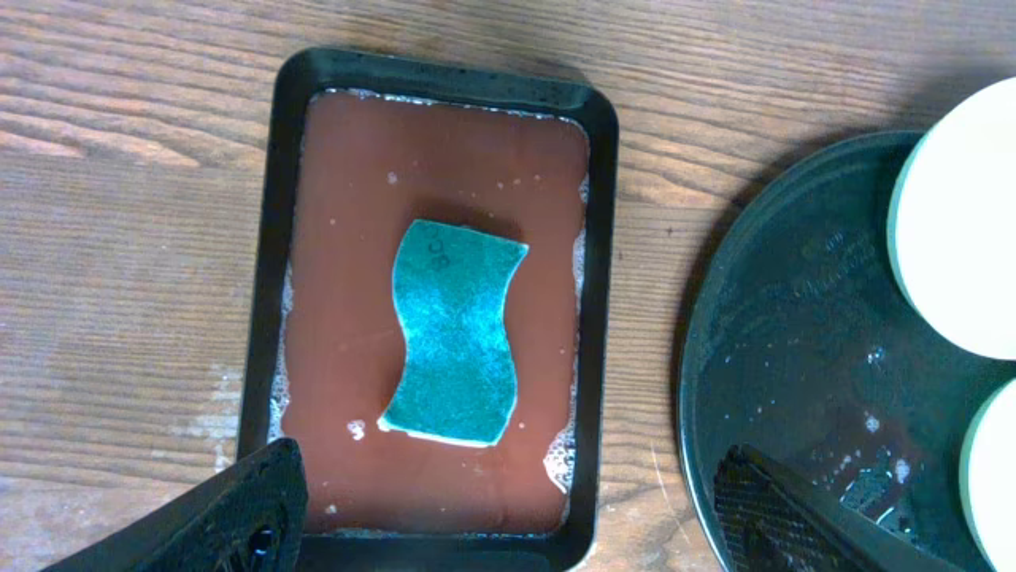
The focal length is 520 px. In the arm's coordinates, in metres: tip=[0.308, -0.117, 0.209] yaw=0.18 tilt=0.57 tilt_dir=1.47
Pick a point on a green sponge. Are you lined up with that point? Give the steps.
Green sponge: pixel (457, 331)
Where the gripper would land: (447, 378)
Gap right in the image ≈ 0.006 m
Gap up in the image ≈ 0.025 m
Image right, in the arm's axes = (cos(yaw), sin(yaw)) = (cos(0.18), sin(0.18)) = (0.984, 0.179)
Image up, in the arm's axes = (-sin(yaw), cos(yaw)) = (-0.179, 0.984)
Move = gap right · image right + gap up · image up = 0.006 · (0.984, 0.179) + 0.025 · (-0.179, 0.984) = (0.001, 0.026) m
New position = tip + move = (0.308, -0.117) + (0.001, 0.026) = (0.309, -0.091) m
Distance to move = √(0.001² + 0.026²) = 0.026 m
Lined up (within 0.02 m)? 0.026 ≥ 0.02, so no
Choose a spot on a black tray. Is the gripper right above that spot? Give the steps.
Black tray: pixel (794, 318)
Where the gripper would land: (447, 378)
Gap right in the image ≈ 0.227 m
Gap up in the image ≈ 0.037 m
Image right, in the arm's axes = (cos(yaw), sin(yaw)) = (cos(0.18), sin(0.18)) = (0.984, 0.179)
Image up, in the arm's axes = (-sin(yaw), cos(yaw)) = (-0.179, 0.984)
Move = gap right · image right + gap up · image up = 0.227 · (0.984, 0.179) + 0.037 · (-0.179, 0.984) = (0.217, 0.077) m
New position = tip + move = (0.308, -0.117) + (0.217, 0.077) = (0.525, -0.040) m
Distance to move = √(0.217² + 0.077²) = 0.230 m
Lined up (within 0.02 m)? 0.230 ≥ 0.02, so no
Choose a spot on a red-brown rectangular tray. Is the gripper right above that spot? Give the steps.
Red-brown rectangular tray: pixel (332, 239)
Where the gripper would land: (447, 378)
Gap right in the image ≈ -0.066 m
Gap up in the image ≈ 0.077 m
Image right, in the arm's axes = (cos(yaw), sin(yaw)) = (cos(0.18), sin(0.18)) = (0.984, 0.179)
Image up, in the arm's axes = (-sin(yaw), cos(yaw)) = (-0.179, 0.984)
Move = gap right · image right + gap up · image up = -0.066 · (0.984, 0.179) + 0.077 · (-0.179, 0.984) = (-0.079, 0.064) m
New position = tip + move = (0.308, -0.117) + (-0.079, 0.064) = (0.229, -0.053) m
Distance to move = √((-0.079)² + 0.064²) = 0.102 m
Lined up (within 0.02 m)? 0.102 ≥ 0.02, so no
